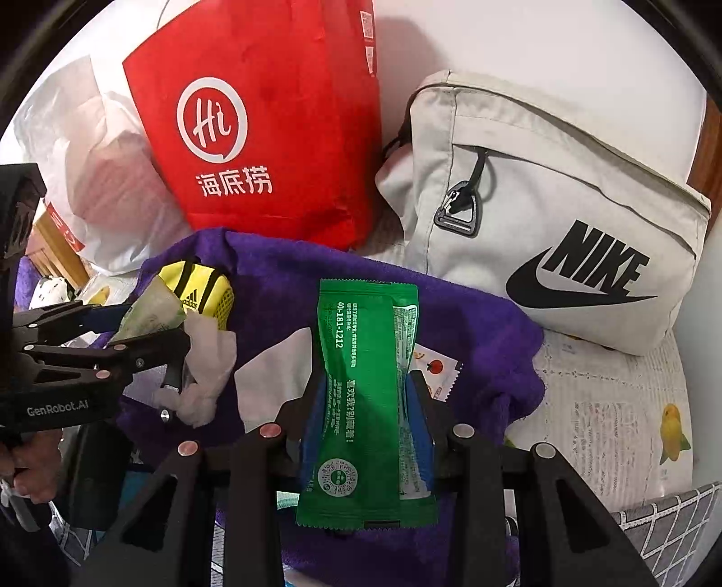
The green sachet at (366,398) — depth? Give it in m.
0.115 metres
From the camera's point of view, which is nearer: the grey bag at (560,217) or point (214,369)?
the grey bag at (560,217)
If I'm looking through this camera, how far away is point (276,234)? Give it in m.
0.256 metres
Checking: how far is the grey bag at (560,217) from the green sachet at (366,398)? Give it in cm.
16.5 centimetres
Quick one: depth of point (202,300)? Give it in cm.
21.3 centimetres
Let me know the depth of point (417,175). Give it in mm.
198 millimetres
